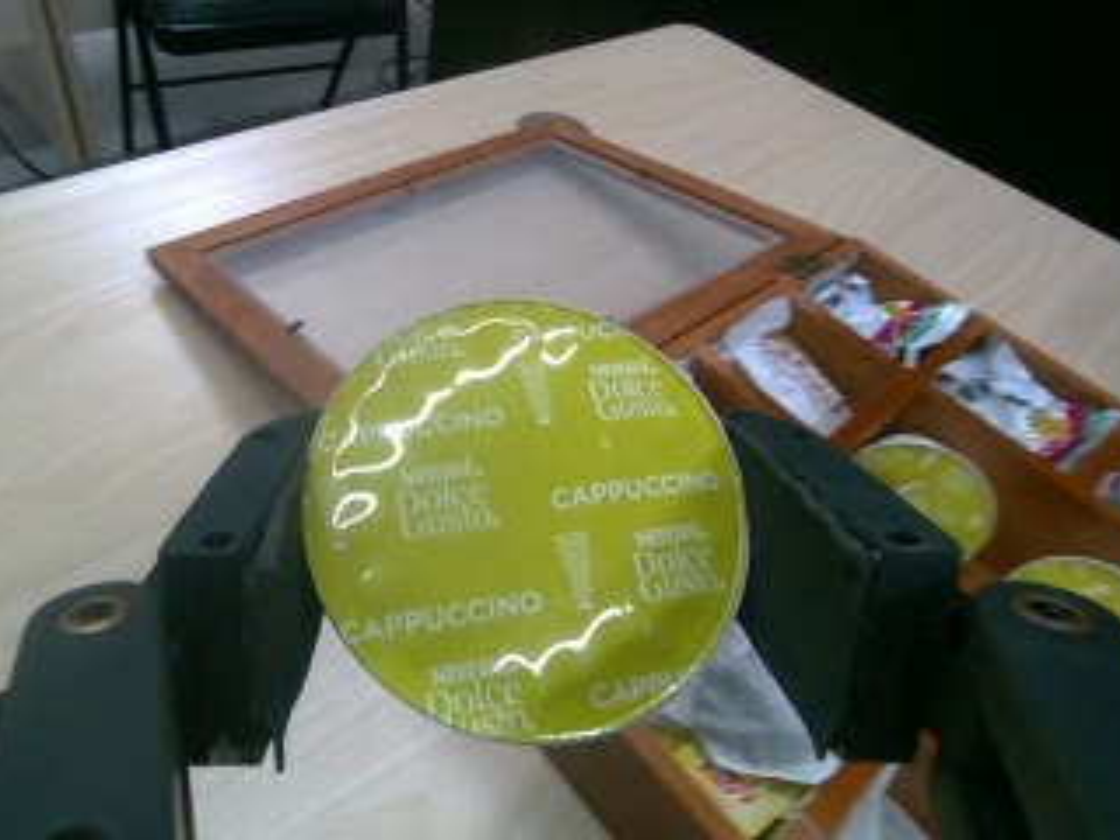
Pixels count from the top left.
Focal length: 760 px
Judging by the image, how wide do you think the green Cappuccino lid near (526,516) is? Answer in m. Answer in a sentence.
That'd be about 0.048 m.
